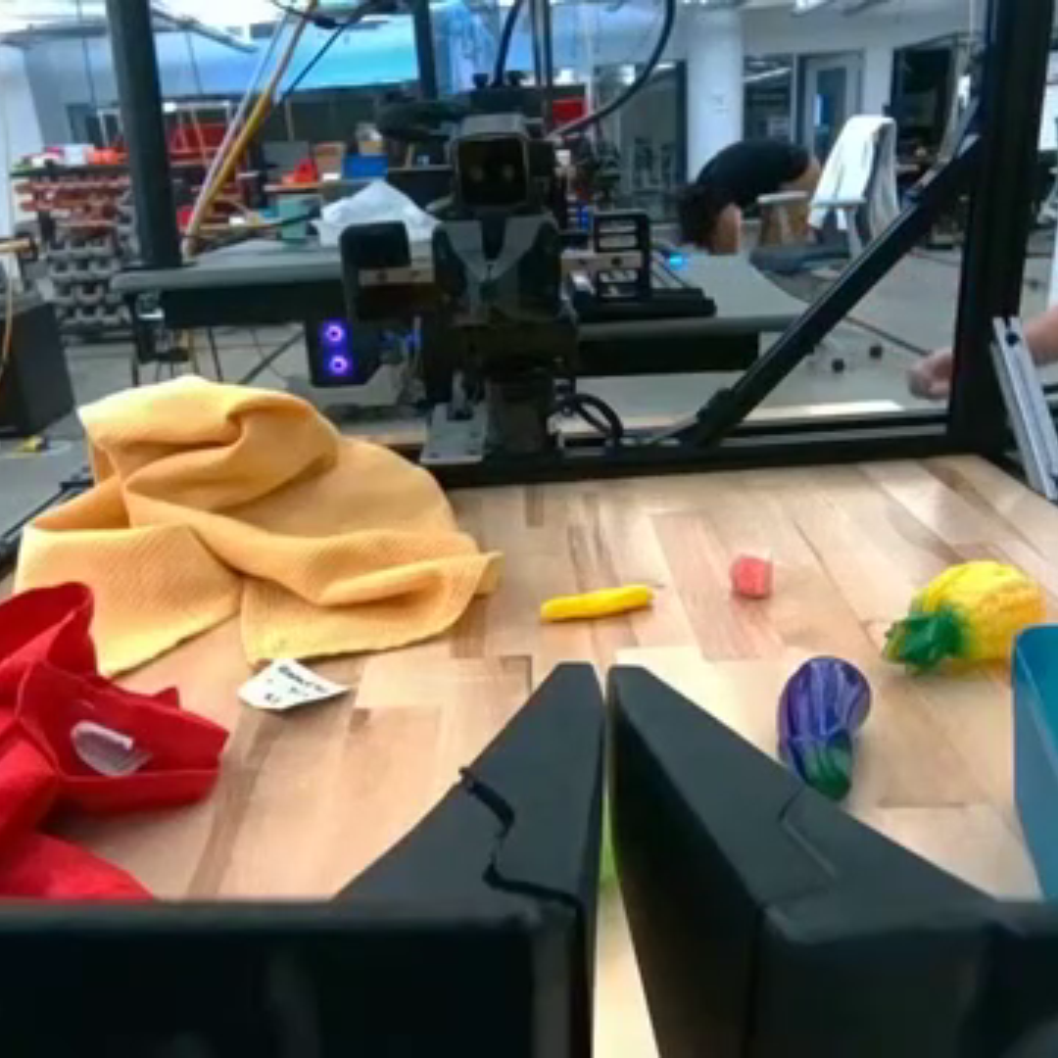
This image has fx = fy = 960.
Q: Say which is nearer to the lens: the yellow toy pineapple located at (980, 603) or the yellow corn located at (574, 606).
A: The yellow toy pineapple
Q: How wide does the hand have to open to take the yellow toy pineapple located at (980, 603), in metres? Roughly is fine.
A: Approximately 0.05 metres
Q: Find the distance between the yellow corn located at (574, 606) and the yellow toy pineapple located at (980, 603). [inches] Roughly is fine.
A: Approximately 8 inches
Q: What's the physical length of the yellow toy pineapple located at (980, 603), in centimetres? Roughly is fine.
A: Approximately 7 centimetres
